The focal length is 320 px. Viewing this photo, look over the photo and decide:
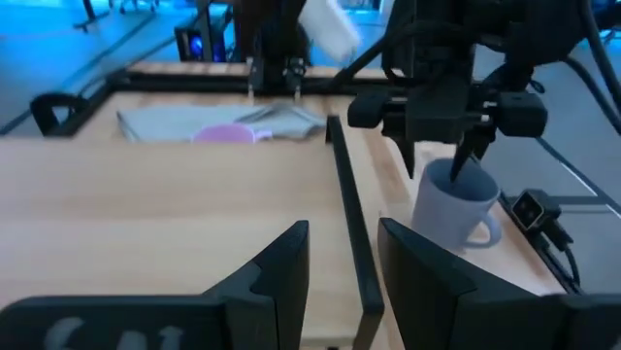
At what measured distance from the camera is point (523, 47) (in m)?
0.233

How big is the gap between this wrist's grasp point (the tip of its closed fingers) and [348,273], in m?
0.111

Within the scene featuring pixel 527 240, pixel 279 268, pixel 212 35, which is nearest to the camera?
pixel 279 268

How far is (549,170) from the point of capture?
212.6 cm

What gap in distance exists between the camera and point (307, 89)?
759mm

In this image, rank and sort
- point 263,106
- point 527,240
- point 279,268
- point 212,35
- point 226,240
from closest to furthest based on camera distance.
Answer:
point 279,268 → point 226,240 → point 527,240 → point 263,106 → point 212,35

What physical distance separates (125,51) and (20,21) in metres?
1.625

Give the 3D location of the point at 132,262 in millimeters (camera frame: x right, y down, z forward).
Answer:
(-120, 56, 206)

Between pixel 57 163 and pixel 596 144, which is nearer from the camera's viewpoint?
pixel 57 163

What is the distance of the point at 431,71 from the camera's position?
30.2 centimetres

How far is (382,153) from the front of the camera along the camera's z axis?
59.2 centimetres

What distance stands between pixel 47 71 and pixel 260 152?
3397 millimetres

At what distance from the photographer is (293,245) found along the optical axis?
3.25 inches

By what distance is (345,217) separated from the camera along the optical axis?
25.0cm

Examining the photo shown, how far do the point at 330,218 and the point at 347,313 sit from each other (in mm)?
78

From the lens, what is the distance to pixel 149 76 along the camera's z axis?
75.2 cm

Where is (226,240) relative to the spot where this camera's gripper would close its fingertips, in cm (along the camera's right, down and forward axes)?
(-7.2, 2.5, 11.6)

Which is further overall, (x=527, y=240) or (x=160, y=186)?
(x=527, y=240)

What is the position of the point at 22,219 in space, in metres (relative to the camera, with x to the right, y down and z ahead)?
(-0.213, 0.030, 0.228)

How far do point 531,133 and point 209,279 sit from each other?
1.020 ft

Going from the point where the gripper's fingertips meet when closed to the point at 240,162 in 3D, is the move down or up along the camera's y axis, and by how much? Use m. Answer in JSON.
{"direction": "up", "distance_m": 0.034}

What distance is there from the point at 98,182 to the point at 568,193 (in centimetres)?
245.4

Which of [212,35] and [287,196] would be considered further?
[212,35]

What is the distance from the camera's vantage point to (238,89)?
744 millimetres

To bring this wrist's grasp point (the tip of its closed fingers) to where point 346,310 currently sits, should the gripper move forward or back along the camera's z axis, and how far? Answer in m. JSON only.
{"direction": "forward", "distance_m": 0.081}

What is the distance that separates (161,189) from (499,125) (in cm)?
32.5

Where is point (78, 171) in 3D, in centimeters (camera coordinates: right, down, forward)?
(-20.6, -0.6, 27.3)
